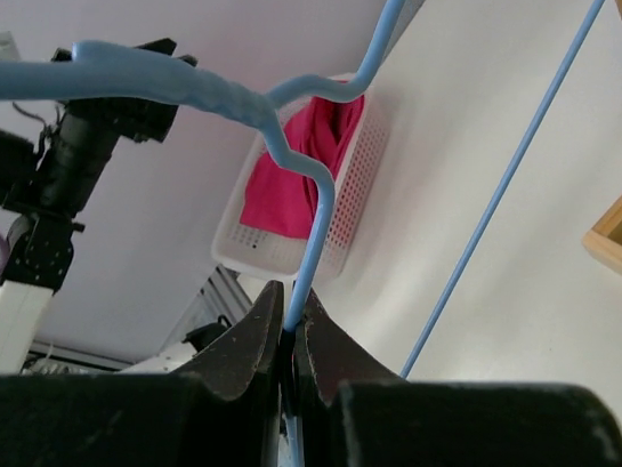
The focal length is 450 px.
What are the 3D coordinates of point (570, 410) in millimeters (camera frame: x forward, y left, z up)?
(33, -19, -13)

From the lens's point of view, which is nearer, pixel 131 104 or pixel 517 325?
pixel 131 104

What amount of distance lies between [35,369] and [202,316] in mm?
315

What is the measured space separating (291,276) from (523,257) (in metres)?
0.301

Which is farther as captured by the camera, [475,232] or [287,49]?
[287,49]

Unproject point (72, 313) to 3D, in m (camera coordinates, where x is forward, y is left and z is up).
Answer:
(0.846, 0.459, -0.154)

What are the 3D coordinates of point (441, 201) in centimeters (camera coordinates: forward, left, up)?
(62.6, -18.1, 4.5)

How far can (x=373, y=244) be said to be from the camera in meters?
0.683

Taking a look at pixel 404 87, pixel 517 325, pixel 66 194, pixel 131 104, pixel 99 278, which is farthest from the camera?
pixel 99 278

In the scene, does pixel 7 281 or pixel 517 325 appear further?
pixel 517 325

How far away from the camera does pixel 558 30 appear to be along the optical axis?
0.600m

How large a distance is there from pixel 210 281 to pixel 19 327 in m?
0.497

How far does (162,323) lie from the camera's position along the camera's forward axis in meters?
0.956

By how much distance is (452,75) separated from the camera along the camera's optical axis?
70.1 cm

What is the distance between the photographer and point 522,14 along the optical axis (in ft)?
2.140

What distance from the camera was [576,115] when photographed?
1.767ft

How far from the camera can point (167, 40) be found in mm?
485

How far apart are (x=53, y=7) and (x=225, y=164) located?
14.56 inches

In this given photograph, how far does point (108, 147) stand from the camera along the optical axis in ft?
1.461

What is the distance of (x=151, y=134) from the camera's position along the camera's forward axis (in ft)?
1.404

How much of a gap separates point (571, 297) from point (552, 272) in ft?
0.109

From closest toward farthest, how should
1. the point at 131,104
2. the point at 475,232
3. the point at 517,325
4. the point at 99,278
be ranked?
the point at 131,104 < the point at 517,325 < the point at 475,232 < the point at 99,278

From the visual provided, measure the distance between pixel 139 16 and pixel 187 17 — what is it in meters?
0.075
